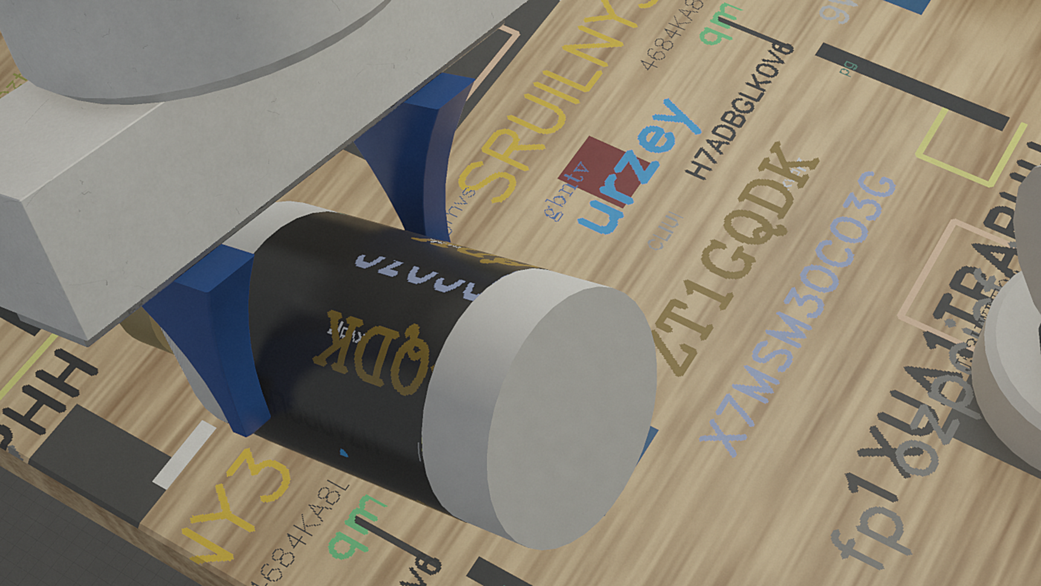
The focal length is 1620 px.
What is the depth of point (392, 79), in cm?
29.3
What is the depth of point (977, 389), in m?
0.71
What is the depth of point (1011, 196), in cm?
78.0
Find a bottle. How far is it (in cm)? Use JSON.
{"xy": [442, 371], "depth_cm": 27.8}
